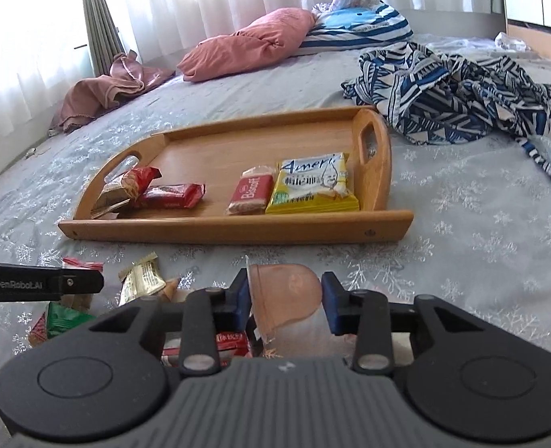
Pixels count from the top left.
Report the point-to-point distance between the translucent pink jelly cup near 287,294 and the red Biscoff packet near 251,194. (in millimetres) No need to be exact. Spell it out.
One hundred fifty-six millimetres.

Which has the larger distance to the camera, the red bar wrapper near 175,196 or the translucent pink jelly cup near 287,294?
The red bar wrapper.

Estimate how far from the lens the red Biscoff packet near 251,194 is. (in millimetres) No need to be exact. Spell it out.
Two hundred seventy-three millimetres.

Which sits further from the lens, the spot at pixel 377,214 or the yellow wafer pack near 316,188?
The yellow wafer pack near 316,188.

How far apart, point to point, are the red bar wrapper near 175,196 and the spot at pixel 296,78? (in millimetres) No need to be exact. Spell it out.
Five hundred eighty millimetres.

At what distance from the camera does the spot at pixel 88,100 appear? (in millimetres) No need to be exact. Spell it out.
One thousand seventy-two millimetres.

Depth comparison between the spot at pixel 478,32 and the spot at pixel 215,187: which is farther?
The spot at pixel 478,32.

